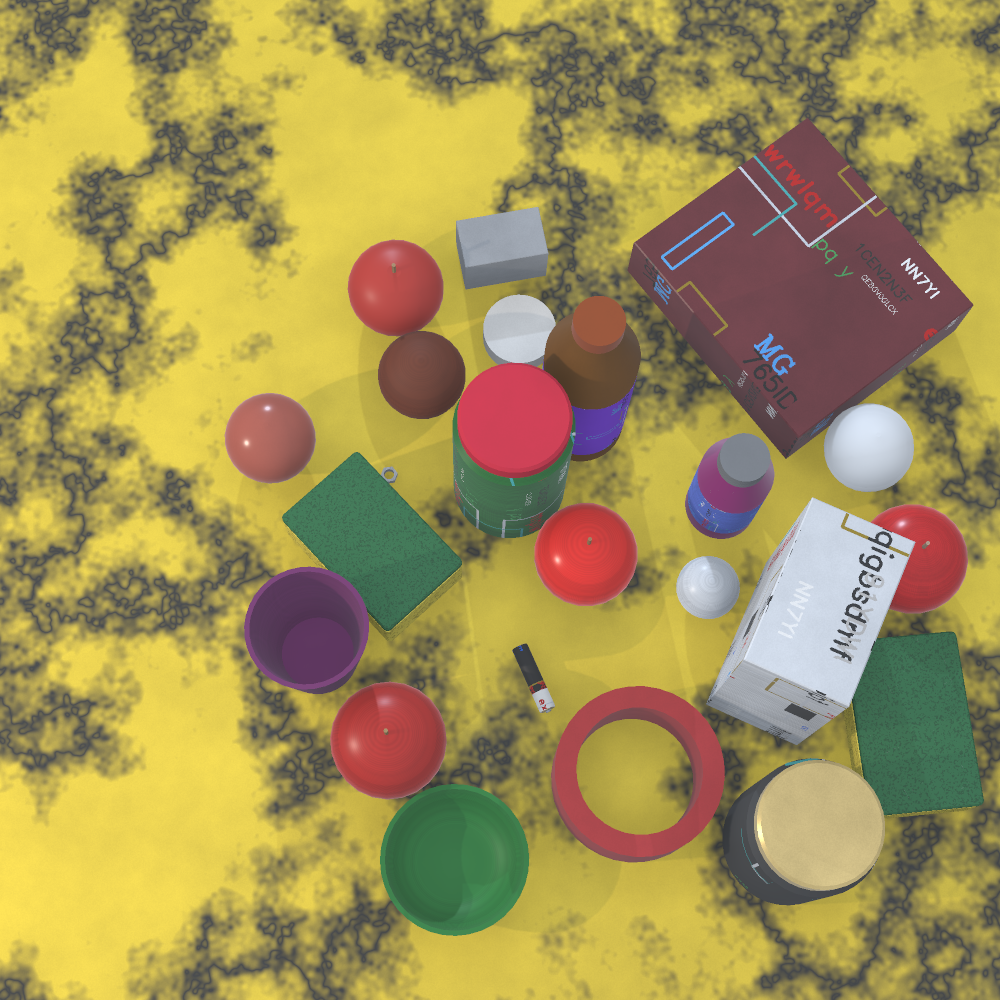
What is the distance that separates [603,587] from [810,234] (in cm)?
27.3

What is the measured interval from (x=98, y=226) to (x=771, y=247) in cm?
45.0

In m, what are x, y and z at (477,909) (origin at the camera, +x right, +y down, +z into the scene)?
(-0.014, 0.248, 1.094)

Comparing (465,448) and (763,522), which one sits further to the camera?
(763,522)

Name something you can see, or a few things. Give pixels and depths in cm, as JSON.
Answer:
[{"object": "ball", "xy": [868, 447], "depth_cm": 112.9}, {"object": "block", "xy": [501, 248], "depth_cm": 117.7}]

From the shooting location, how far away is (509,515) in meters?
1.10

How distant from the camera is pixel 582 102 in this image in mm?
1248

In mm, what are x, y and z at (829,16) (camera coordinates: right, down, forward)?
(232, -340, 1269)

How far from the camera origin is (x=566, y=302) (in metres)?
1.21

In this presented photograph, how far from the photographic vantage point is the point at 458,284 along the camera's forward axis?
1.21 metres

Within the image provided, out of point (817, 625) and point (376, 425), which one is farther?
point (376, 425)

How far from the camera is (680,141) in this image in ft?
4.08

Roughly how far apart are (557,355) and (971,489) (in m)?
0.31

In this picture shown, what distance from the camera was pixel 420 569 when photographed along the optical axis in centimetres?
111.8

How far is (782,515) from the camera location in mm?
1174

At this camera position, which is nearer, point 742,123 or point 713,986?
point 713,986

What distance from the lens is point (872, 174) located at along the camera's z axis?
4.062 feet

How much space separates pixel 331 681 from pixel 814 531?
29.1 cm
